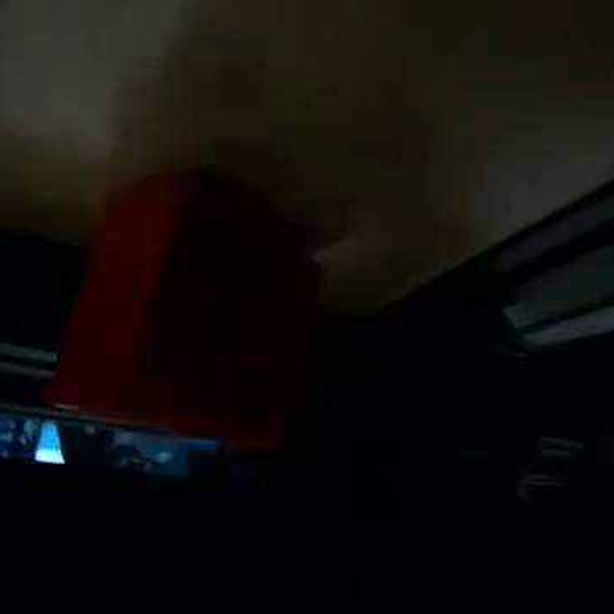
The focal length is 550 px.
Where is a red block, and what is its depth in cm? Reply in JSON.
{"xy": [185, 347], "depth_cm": 7.8}
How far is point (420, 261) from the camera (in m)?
0.102
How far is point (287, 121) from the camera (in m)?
0.067
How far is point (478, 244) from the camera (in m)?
0.094
